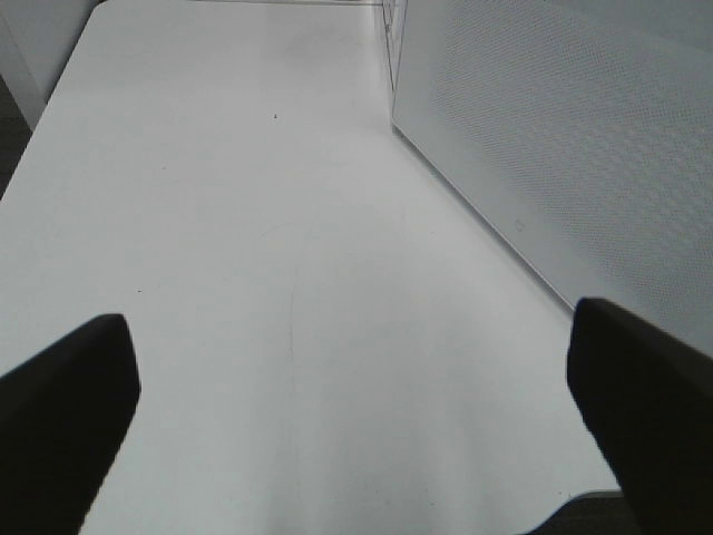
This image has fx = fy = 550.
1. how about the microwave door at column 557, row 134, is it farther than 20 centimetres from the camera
yes
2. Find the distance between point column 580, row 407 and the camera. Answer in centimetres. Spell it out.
twelve centimetres
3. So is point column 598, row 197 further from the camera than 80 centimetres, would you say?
no
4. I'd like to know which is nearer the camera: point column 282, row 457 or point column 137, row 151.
point column 282, row 457
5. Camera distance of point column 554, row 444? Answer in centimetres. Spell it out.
thirty-seven centimetres
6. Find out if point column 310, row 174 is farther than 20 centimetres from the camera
yes
